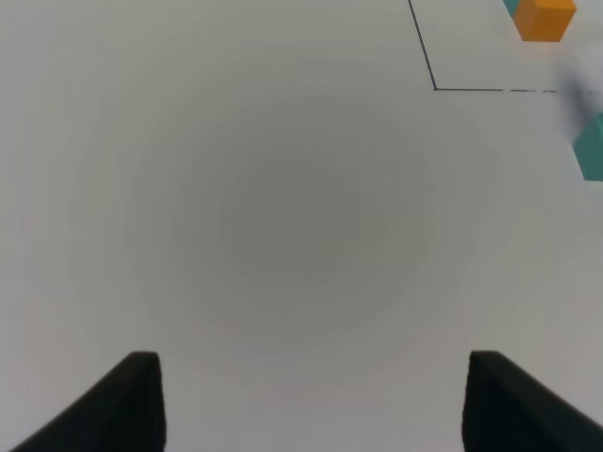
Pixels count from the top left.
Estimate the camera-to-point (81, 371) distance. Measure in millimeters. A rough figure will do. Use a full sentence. Point (81, 371) is at a depth of 304 millimeters.
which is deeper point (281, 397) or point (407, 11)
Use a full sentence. Measured from the camera, the farther of point (281, 397) and point (407, 11) is point (407, 11).
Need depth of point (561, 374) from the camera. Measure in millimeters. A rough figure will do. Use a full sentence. Along the camera's viewing axis, point (561, 374) is 322 millimeters out.
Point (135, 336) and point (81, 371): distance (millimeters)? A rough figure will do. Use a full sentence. Measured in 3D, the distance from point (135, 336) to point (81, 371) is 31 millimeters.
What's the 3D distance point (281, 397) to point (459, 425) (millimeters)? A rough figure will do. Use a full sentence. A string stretched from point (281, 397) to point (459, 425) would measure 93 millimeters.
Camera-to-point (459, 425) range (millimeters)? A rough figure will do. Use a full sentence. The camera sees point (459, 425) at a depth of 300 millimeters.
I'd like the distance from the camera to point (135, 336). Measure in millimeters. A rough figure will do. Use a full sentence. Point (135, 336) appears at a camera distance of 317 millimeters.
